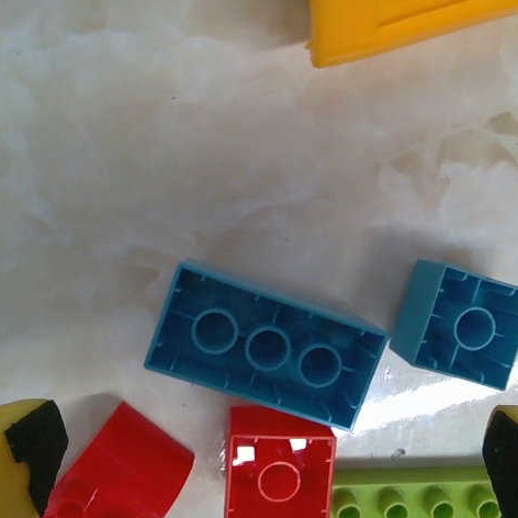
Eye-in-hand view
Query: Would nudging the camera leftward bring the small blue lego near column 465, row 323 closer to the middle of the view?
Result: no
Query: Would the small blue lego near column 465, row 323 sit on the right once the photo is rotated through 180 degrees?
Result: no
